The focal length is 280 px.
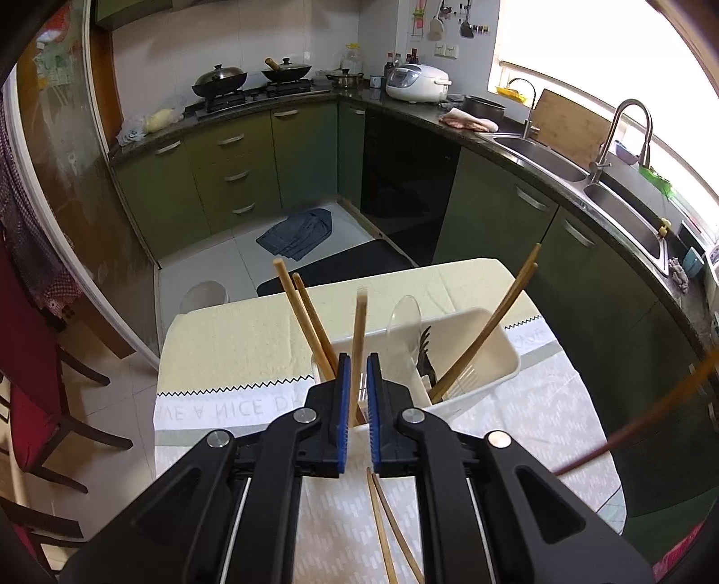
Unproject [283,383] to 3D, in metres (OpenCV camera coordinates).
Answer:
(-0.092, 0.110, 0.323)

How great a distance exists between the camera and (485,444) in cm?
6.1

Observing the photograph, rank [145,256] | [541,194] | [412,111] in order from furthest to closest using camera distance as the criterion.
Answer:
[145,256] > [412,111] > [541,194]

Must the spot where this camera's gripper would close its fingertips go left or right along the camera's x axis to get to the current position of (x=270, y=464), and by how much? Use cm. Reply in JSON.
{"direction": "left", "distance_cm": 2.2}

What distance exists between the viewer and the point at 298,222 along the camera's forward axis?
68.48 inches

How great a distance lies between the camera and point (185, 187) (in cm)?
119.5

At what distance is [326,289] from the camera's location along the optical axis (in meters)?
0.424

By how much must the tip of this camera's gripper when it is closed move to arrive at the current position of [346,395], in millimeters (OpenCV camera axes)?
(-4, 1, -37)

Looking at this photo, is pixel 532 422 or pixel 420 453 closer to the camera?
pixel 420 453

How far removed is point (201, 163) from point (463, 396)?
1525 millimetres

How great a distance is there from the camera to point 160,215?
3.972 feet

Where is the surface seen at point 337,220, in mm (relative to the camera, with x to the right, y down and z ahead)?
(-133, -490, 1784)

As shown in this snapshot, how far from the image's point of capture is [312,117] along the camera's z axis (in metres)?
1.312

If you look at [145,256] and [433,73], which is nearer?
[433,73]

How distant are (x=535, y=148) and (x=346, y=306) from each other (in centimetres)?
110.9

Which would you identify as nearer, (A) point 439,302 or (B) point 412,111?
(A) point 439,302

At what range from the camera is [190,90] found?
44.64 inches

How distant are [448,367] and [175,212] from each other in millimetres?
1596

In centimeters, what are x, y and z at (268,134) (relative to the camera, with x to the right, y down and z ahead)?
(-48.1, -86.4, 125.5)

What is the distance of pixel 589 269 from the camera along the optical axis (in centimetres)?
58.6

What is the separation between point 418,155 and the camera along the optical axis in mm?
1026

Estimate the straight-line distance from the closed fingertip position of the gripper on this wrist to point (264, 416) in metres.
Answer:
0.226

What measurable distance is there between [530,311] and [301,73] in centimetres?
171.8

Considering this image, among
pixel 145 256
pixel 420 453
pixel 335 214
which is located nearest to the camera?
pixel 420 453

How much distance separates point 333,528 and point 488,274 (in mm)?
460

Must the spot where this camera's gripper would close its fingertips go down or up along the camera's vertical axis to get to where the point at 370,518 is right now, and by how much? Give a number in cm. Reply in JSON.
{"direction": "down", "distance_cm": 20.2}

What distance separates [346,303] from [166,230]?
1462mm
